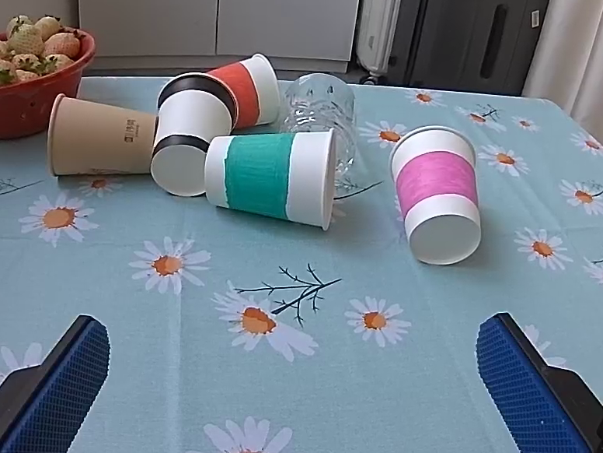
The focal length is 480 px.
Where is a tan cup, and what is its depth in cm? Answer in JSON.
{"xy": [92, 137], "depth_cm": 36.1}
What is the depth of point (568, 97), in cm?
120.0
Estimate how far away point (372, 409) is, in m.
0.246
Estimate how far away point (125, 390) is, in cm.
23.7
